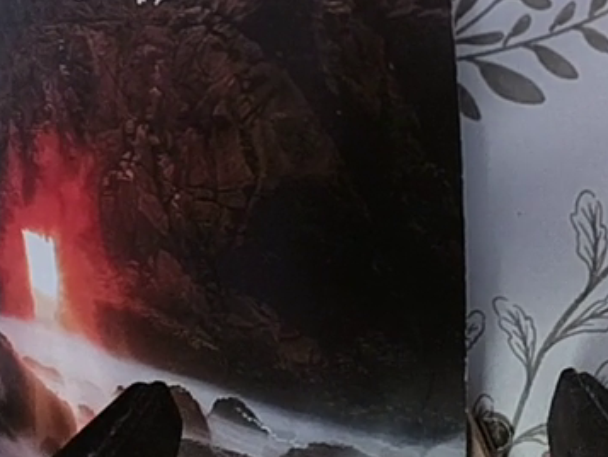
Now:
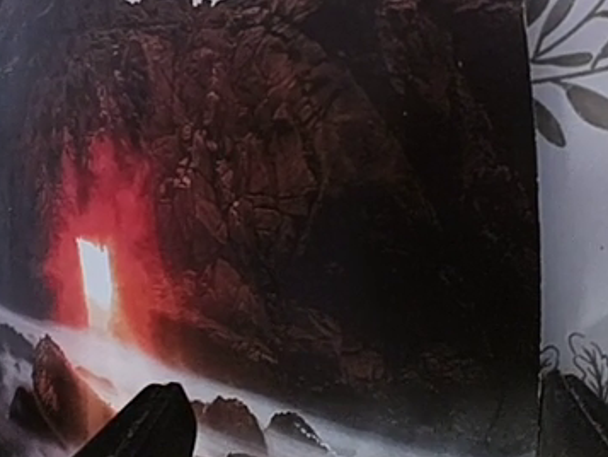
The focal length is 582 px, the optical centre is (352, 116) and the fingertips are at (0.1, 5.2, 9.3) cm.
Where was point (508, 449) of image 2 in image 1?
[438, 429]
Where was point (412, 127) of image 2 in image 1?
[346, 125]
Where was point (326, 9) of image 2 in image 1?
[264, 10]
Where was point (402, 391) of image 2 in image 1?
[338, 375]
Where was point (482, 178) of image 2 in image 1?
[411, 174]
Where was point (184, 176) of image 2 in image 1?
[127, 169]
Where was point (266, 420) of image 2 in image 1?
[208, 405]
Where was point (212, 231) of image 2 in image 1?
[154, 222]
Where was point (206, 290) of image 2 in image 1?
[149, 280]
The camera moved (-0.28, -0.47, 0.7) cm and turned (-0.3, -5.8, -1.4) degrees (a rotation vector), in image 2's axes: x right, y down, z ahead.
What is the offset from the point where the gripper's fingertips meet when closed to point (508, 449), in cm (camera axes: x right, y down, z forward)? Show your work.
Same point in image 1: (438, 429)
Lens distortion: too large to triangulate
Estimated depth ≈ 9.8 cm
Right of the camera ≈ 3.0 cm
Down from the camera ≈ 6.5 cm
From the fingertips = (right, down, depth) − fingertips = (3.0, 6.5, 9.8) − (0.1, 5.2, 9.3) = (2.9, 1.3, 0.5) cm
Would the fingertips close on that exact spot? maybe
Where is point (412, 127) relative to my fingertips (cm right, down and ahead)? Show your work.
Same point in image 1: (346, 125)
Lens distortion: small
Corrected for the turn = (346, 125) rotated by (0.3, 5.8, 1.4) degrees = (405, 123)
Disparity in x = 405 − 412 = -7 px, too small to triangulate
Estimated depth ≈ 11.5 cm
Right of the camera = (x − centre x) × depth ÷ focal length = (412 − 352) × 11.5 ÷ 582 = 1.2 cm
Down from the camera = (y − centre y) × depth ÷ focal length = (127 − 116) × 11.5 ÷ 582 = 0.2 cm
From the fingertips = (right, down, depth) − fingertips = (1.2, 0.2, 11.5) − (0.1, 5.2, 9.3) = (1.1, -5.0, 2.2) cm
Would the fingertips close on that exact spot? no
